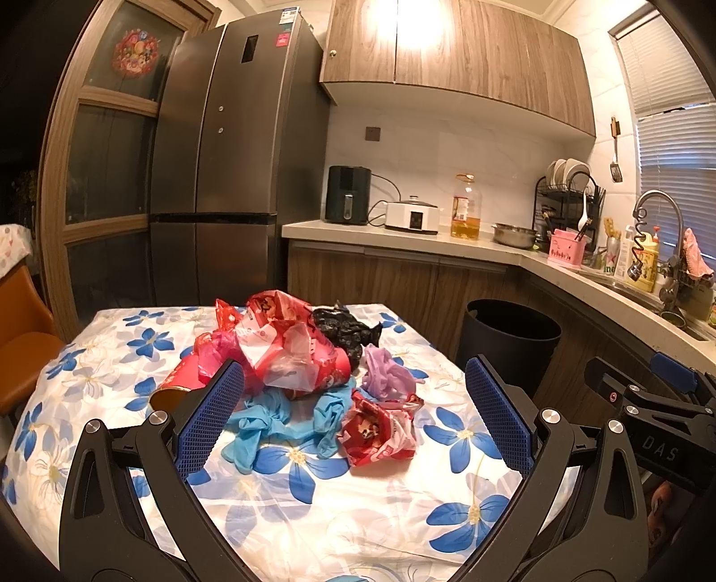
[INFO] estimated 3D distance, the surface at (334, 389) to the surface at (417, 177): 55 in
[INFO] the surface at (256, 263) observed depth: 39 in
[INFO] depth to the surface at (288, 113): 35 in
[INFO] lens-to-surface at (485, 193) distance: 55 in
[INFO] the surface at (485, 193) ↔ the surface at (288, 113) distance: 46 in
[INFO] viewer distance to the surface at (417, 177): 57 in
